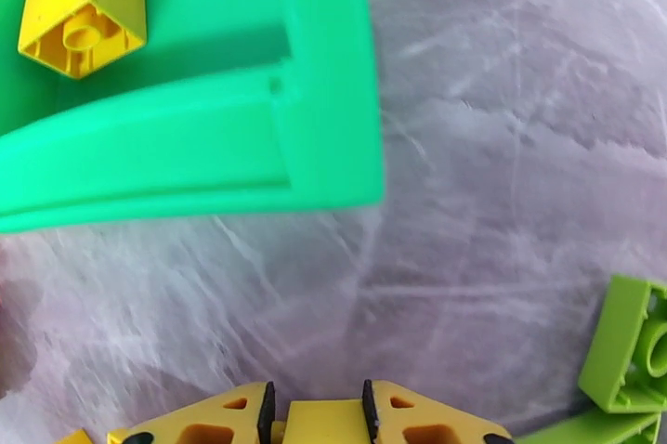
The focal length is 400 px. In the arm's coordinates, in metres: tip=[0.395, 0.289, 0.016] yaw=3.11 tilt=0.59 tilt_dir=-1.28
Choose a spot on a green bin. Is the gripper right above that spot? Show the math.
Green bin: pixel (165, 160)
Where the gripper would land: (323, 398)
Error right in the image ≈ -0.022 m
Error up in the image ≈ 0.055 m
Image right, in the arm's axes = (cos(yaw), sin(yaw)) = (cos(3.11), sin(3.11)) = (-1.000, 0.032)
Image up, in the arm's axes = (-sin(yaw), cos(yaw)) = (-0.032, -1.000)
Move = error right × image right + error up × image up = -0.022 × (-1.000, 0.032) + 0.055 × (-0.032, -1.000) = (0.020, -0.056) m
Target = tip + move = (0.395, 0.289) + (0.020, -0.056) = (0.415, 0.233) m
Distance to move = √(0.020² + (-0.056)²) = 0.059 m
Lined up (within 0.02 m)? 0.059 ≥ 0.02, so no
